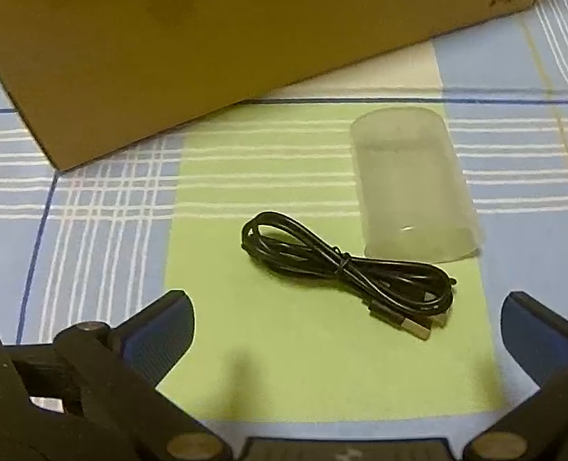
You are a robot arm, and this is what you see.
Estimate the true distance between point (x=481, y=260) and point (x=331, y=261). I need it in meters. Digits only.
0.073
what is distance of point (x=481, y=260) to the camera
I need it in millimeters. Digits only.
229
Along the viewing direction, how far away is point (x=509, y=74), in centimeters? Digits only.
28.2
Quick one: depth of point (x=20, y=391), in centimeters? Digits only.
7.5
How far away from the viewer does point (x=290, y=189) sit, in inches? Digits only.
9.9
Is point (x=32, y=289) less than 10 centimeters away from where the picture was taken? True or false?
False
